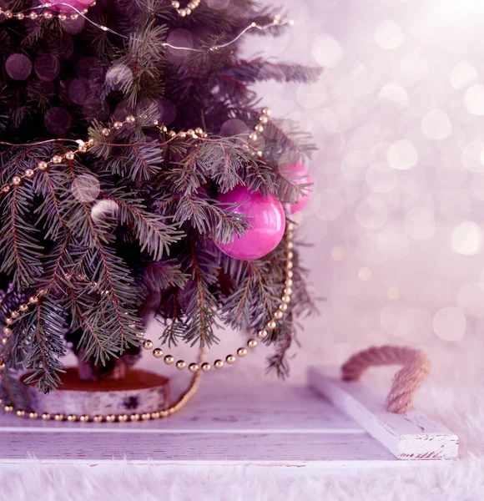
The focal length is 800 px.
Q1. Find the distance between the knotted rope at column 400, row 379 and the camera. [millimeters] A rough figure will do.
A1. Roughly 785 mm from the viewpoint.

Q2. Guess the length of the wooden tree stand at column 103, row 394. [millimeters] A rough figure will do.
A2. It's about 135 mm long.

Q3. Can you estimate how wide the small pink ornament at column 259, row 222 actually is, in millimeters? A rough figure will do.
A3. The small pink ornament at column 259, row 222: about 61 mm.

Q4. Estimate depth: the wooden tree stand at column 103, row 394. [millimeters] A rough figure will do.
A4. 777 mm from the camera.

